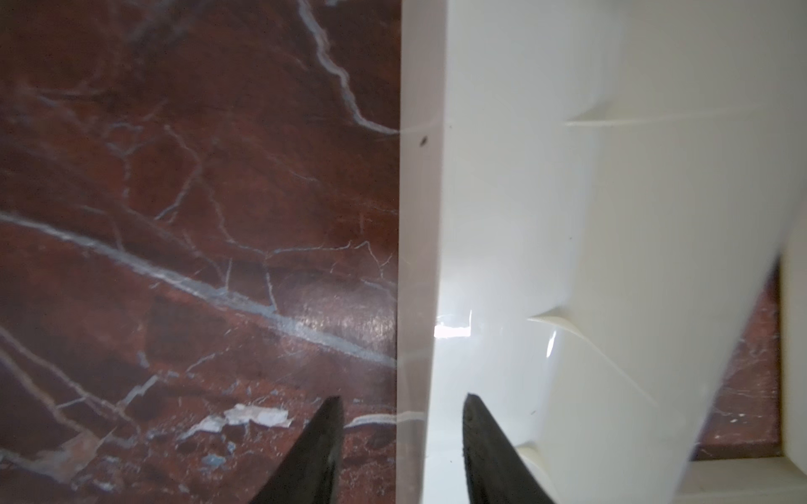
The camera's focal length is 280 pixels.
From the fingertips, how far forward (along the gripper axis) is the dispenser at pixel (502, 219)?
~5.7 cm
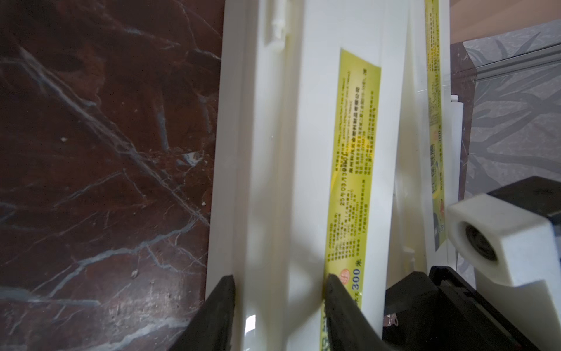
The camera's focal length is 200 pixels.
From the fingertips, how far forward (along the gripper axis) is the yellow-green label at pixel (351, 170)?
~2.4 cm
